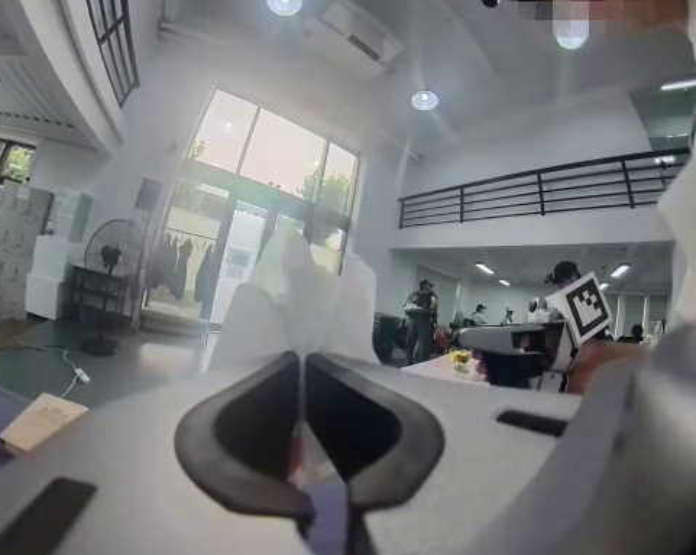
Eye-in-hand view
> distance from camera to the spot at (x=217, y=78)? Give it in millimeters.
Maybe 2377 mm.
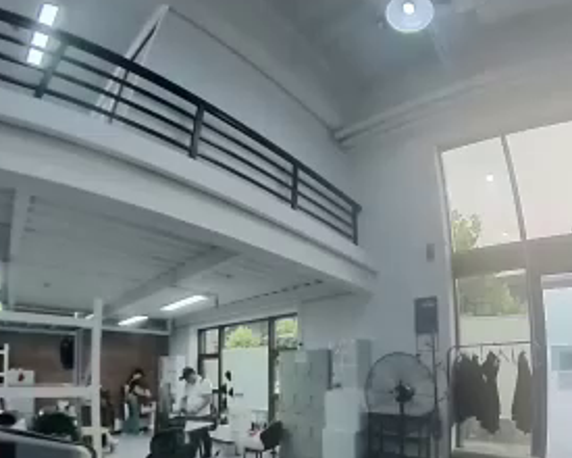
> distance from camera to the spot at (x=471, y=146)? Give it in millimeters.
Maybe 4177 mm.
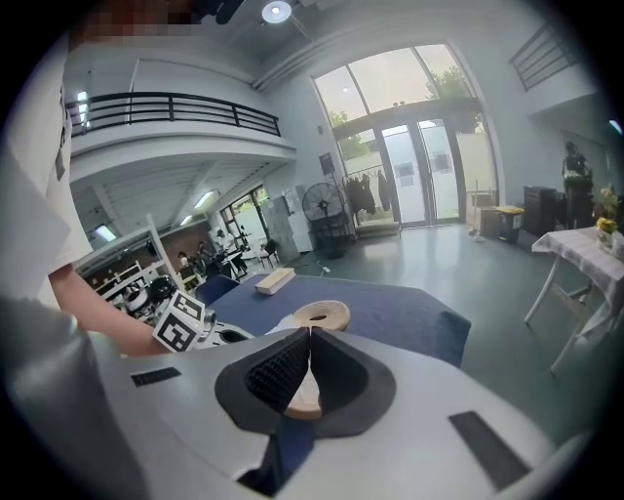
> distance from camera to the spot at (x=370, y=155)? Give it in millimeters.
Maybe 2850 mm.
